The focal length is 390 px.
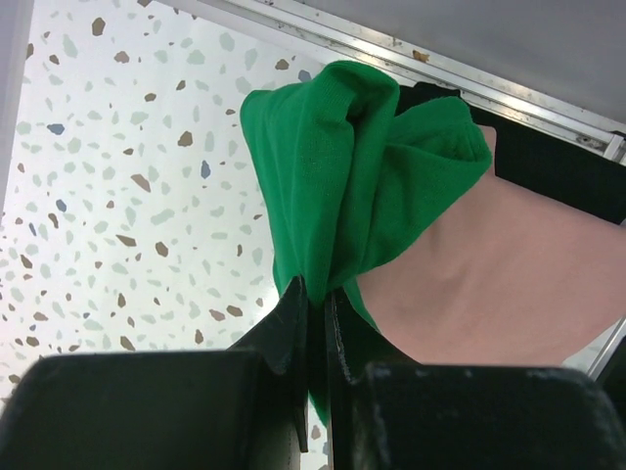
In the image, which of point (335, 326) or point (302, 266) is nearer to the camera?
point (335, 326)

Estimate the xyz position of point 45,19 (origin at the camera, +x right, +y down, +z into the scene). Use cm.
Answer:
(-29.8, -24.0, 41.2)

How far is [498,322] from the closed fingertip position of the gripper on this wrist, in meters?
0.256

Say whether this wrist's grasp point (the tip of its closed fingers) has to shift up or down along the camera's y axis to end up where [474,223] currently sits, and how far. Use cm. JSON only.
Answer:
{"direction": "up", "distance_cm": 3.2}

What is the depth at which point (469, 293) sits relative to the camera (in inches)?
13.36

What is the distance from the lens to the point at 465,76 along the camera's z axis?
0.380 m

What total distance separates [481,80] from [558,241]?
6.90 inches

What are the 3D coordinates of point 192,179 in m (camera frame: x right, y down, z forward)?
(-0.144, -0.068, 0.429)

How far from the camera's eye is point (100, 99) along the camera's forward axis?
42.3cm

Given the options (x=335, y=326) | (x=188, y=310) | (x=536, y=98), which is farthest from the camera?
(x=188, y=310)

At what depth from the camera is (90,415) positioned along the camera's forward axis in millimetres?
31

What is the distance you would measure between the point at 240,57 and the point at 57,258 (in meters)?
0.334

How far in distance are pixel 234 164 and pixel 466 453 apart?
41.6 cm

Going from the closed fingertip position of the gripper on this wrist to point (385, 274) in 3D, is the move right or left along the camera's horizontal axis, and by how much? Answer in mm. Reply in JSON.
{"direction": "right", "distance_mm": 58}

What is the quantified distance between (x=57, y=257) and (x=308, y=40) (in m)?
0.396

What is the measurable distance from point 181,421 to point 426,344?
348 millimetres

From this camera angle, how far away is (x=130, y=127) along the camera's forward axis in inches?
16.75

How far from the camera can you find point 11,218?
471 mm

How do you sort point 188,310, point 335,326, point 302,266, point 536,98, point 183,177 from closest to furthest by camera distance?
point 335,326 → point 302,266 → point 536,98 → point 183,177 → point 188,310

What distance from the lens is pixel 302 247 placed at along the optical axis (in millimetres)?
125

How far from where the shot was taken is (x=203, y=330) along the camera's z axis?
0.468 m

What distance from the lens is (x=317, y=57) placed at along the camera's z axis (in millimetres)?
384

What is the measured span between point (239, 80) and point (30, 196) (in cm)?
29.6

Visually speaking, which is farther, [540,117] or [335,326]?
[540,117]

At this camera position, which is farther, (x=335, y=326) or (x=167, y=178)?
(x=167, y=178)

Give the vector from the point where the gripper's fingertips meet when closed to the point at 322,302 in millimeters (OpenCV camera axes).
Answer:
(2, 1, -30)

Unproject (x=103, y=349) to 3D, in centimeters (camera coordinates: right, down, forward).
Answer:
(-28.2, 14.0, 49.4)
